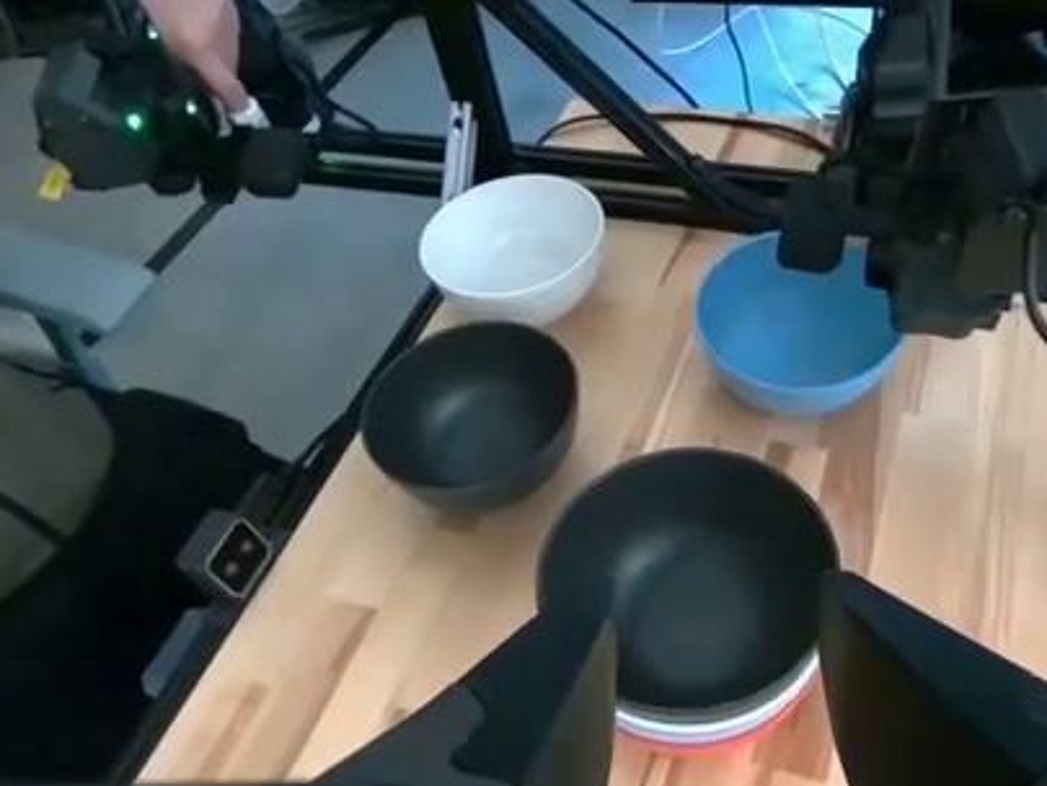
(1) Please compare the white top bowl @ 515,239 and the black bowl @ 469,409 and say which is nearer to the camera.
Solution: the black bowl
(2) need width of the black bowl @ 469,409
Solution: 0.147 m
(3) what is distance of the blue bowl @ 797,334 to the camera
Solution: 0.644 m
